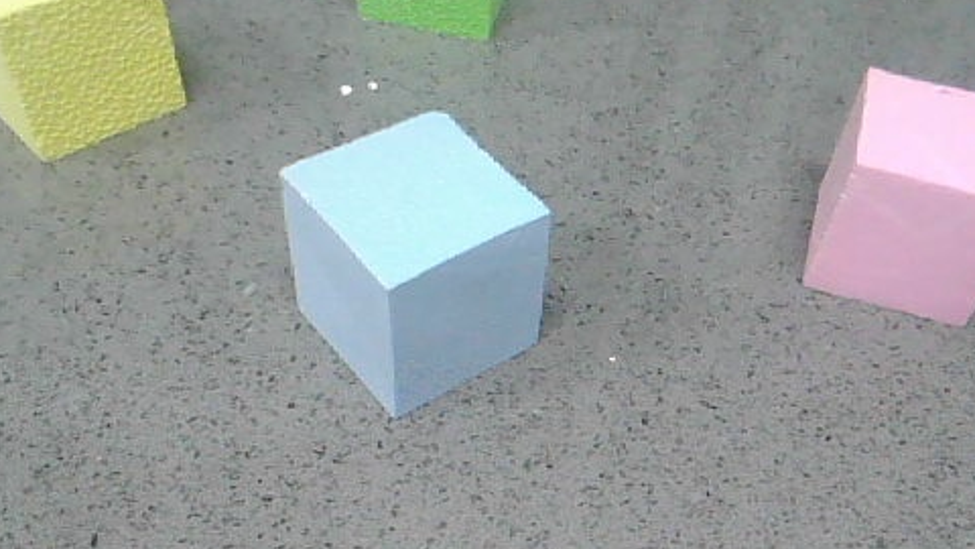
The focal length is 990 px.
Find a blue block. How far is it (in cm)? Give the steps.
Position in the image: (417, 240)
Endpoints: (361, 140), (482, 370)
Size in pixels = √((482 - 361)² + (370 - 140)²) = 260 px
Real size ≈ 8.2 cm
Distance = focal length · real size / size in pixels = 990 · 8.2 / 260 = 31.2 cm
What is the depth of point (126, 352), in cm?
32.6
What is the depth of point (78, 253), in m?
0.350
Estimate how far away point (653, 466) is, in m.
0.323
